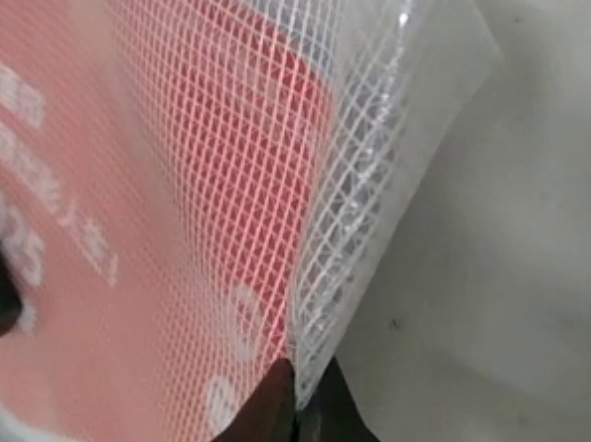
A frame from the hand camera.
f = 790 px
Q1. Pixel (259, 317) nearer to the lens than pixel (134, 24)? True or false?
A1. true

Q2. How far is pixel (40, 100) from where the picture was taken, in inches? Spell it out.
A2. ten inches

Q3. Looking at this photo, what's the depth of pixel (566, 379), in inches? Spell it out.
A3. five inches

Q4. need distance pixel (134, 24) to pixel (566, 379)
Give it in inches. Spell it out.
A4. five inches

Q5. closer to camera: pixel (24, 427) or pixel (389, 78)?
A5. pixel (389, 78)

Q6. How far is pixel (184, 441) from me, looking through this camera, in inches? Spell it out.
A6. eight inches

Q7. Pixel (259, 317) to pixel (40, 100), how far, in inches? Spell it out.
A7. five inches

